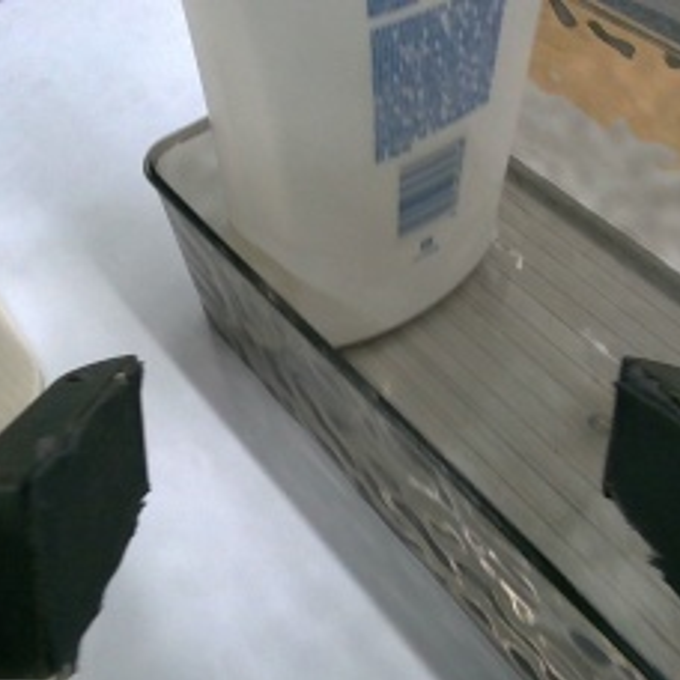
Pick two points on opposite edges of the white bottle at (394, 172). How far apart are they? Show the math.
Physical size ≈ 8.8 cm
Edge pixels: (219, 172), (505, 172)
Size in the image = 505 - 219 = 286 px
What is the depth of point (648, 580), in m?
0.189
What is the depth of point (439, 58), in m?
0.150
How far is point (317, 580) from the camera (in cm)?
19.6
